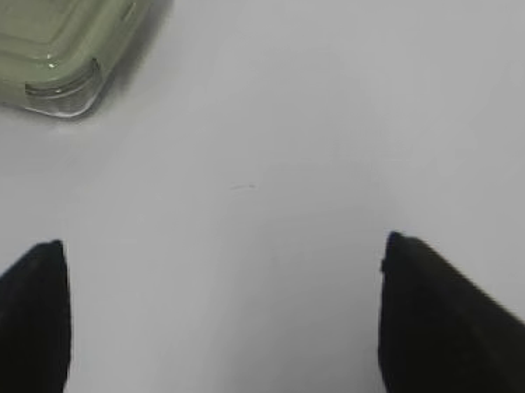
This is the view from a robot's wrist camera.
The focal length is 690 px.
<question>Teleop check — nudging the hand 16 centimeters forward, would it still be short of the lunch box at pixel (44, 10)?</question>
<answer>yes</answer>
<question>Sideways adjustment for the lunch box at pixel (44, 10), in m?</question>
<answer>left: 0.10 meters</answer>
